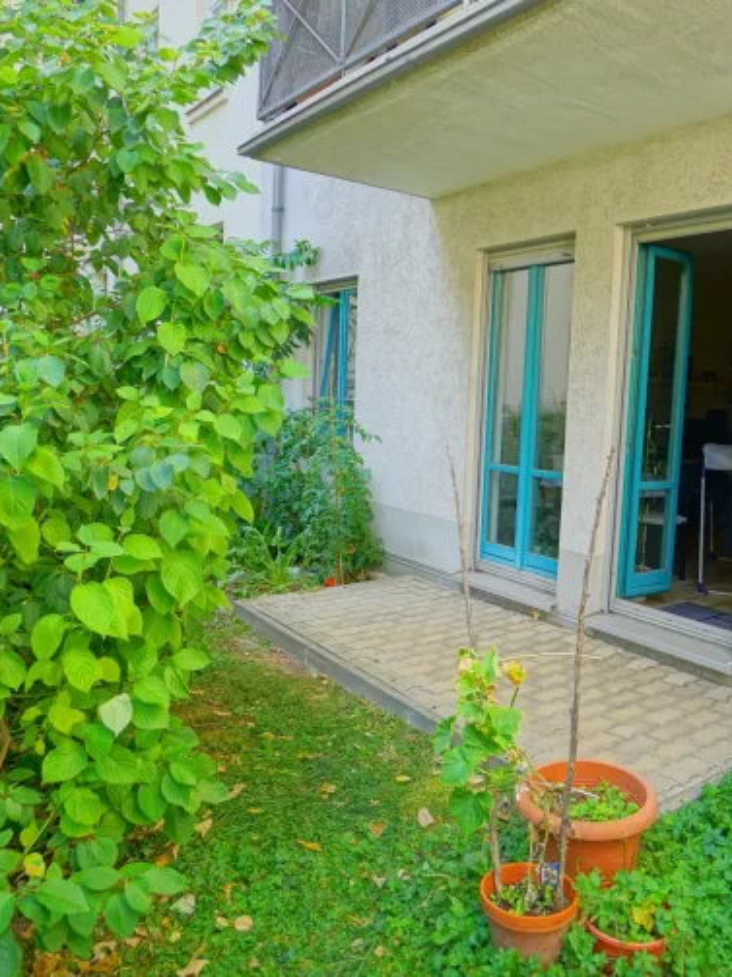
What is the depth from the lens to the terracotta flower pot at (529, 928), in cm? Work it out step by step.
Opposite edges: (529, 862), (529, 958)
True size across the line of sight ≈ 28.4 cm
Size in the image = 958 - 862 = 96 px
Focal length ≈ 770 px
Distance = focal length · true size / size in the image = 770 · 28.4 / 96 = 227.8 cm
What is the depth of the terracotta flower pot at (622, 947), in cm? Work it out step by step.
Opposite edges: (584, 929), (666, 950)
True size across the line of sight ≈ 25.7 cm
Size in the image = √((666 - 584)² + (950 - 929)²) = 85 px
Distance = focal length · true size / size in the image = 770 · 25.7 / 85 = 232.8 cm
